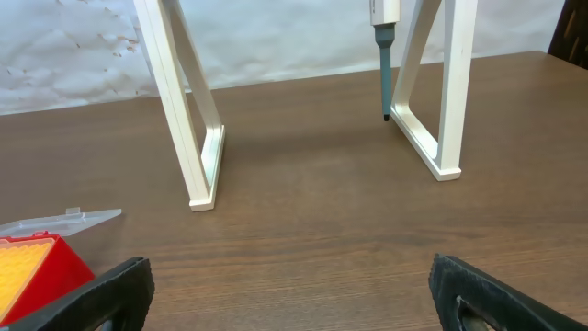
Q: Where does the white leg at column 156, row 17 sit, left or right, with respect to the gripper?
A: left
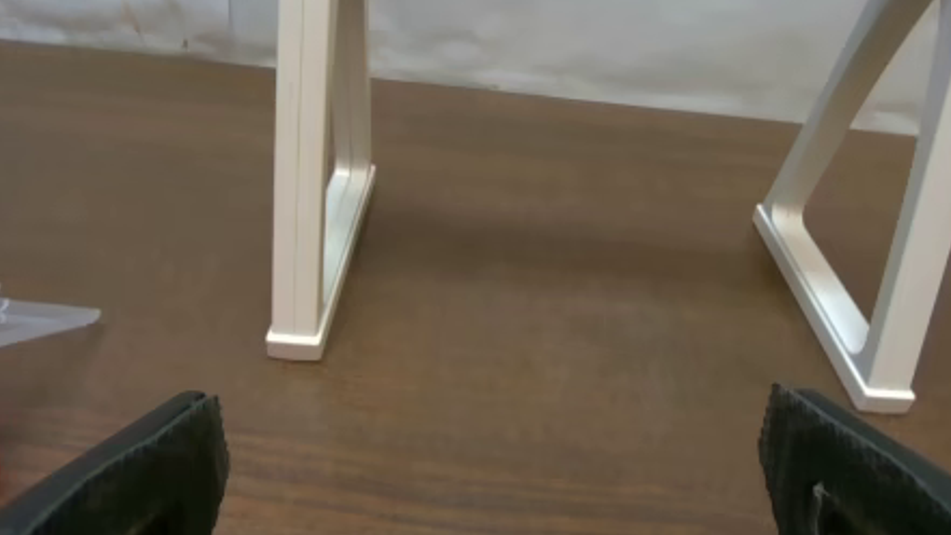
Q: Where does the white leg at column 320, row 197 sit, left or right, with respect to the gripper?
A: left
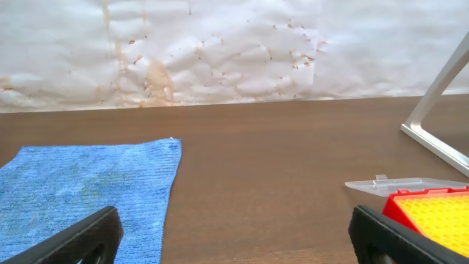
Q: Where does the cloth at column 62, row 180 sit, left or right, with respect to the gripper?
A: left
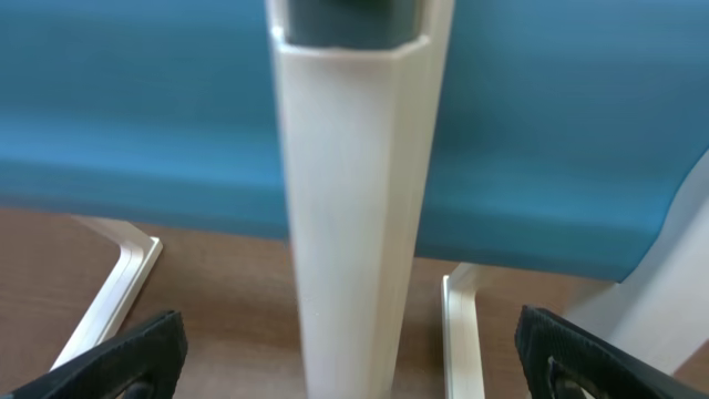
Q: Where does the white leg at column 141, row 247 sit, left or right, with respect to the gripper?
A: left
